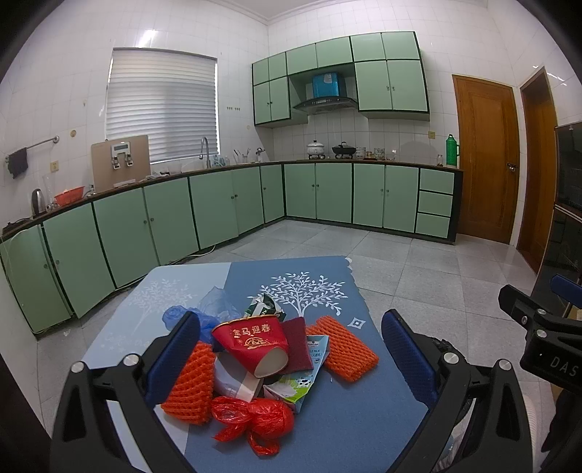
Q: How far away from the viewer does the counter at 357,429 sit?
A: 188 mm.
Q: Compared to the spot at 282,360, how much farther from the lens is the spot at 456,169?
A: 1346 mm.
Q: So how far away from us is the red paper cup at 253,342 in this picture?
A: 269 mm.
Q: Tell me the distance from the viewpoint to the spot at 457,194.
A: 1667 mm.
